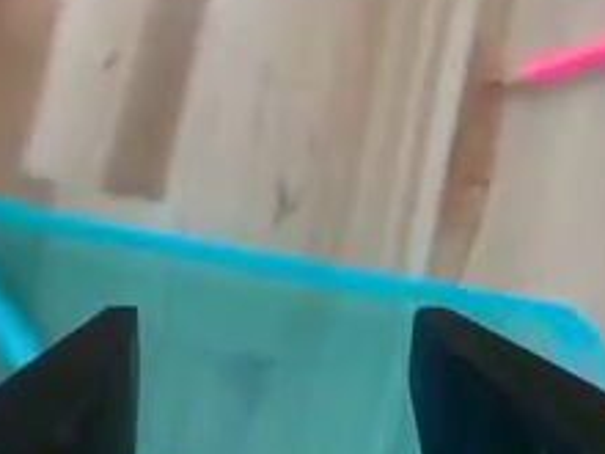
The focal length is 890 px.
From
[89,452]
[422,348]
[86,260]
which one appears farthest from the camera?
[86,260]

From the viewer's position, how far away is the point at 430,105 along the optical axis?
0.298 m

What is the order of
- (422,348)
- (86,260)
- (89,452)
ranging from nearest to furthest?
(89,452) → (422,348) → (86,260)

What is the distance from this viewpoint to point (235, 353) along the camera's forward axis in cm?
28.1

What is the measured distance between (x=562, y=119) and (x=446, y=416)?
0.756 feet

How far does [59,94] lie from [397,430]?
0.497ft

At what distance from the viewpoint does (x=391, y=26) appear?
29.5 cm

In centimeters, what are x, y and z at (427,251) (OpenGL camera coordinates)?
(4.0, -0.8, -29.7)

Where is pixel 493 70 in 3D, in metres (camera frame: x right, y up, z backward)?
(0.063, 0.052, -0.304)

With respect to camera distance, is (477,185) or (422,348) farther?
(477,185)

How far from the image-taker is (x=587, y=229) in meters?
0.311

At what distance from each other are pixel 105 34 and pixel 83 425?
0.715 feet

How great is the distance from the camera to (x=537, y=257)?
307 mm

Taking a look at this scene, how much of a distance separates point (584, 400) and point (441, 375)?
0.060ft

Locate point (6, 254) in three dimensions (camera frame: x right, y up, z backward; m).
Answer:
(-0.090, -0.008, -0.264)

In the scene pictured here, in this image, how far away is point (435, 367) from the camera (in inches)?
3.99

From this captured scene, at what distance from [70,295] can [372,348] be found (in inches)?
3.85

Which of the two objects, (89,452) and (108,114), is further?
(108,114)

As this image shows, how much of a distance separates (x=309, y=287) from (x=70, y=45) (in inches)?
4.22

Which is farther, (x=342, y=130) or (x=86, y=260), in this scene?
(x=342, y=130)

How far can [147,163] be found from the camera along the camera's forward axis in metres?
0.275

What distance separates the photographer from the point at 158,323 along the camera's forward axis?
0.904ft

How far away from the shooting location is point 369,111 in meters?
0.293
